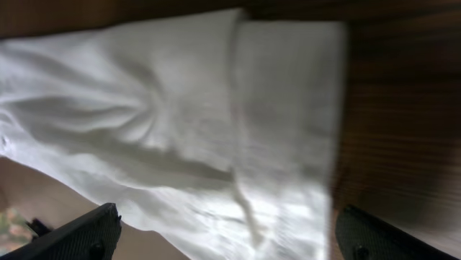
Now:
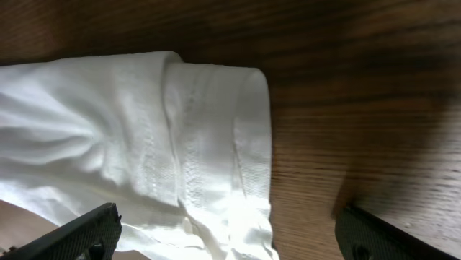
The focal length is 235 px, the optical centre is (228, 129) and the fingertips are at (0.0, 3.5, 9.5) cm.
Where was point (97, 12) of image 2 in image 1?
out of view
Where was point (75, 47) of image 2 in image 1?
[136, 10]
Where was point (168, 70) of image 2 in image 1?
[239, 29]
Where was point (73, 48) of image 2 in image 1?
[133, 11]
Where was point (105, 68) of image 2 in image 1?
[168, 30]
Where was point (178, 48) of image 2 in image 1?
[249, 5]
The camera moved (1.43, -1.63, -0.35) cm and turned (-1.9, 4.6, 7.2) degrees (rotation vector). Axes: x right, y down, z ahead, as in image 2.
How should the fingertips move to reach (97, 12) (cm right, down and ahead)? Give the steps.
In image 1: out of view, so can't triangulate
Estimated depth ≈ 11.1 cm
Right of the camera = (x - centre x) · depth / focal length = (97 - 228) · 11.1 / 235 = -6.2 cm
Down from the camera = (y - centre y) · depth / focal length = (12 - 129) · 11.1 / 235 = -5.5 cm
Offset = (right, down, depth) - fingertips = (-6.2, -5.5, 11.1) - (0.0, 3.5, 9.5) = (-6.2, -9.0, 1.6) cm
Would closing now pinch that exact spot? no
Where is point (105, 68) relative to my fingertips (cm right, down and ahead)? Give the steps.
In image 1: (168, 30)
Lens distortion: small
Corrected for the turn = (168, 30) rotated by (1.9, -4.6, -7.2) degrees = (133, 28)
Parallax in y = 28 - 68 = -40 px
Pixels from centre = 28 - 129 = -101 px
Depth = (focal length · move down - pixels from centre · move ahead) / parallax = (235 · (-1.63) - (-101) · (-0.35)) / (-40) = (-383.05 - 35.35) / (-40) = -418.4 / (-40) = 10.5 cm
Right of the camera = (x - centre x) · depth / focal length = (105 - 228) · 10.5 / 235 = -5.5 cm
Down from the camera = (y - centre y) · depth / focal length = (68 - 129) · 10.5 / 235 = -2.7 cm
Offset = (right, down, depth) - fingertips = (-5.5, -2.7, 10.5) - (0.0, 3.5, 9.5) = (-5.5, -6.2, 1.0) cm
Would closing now pinch that exact spot? no
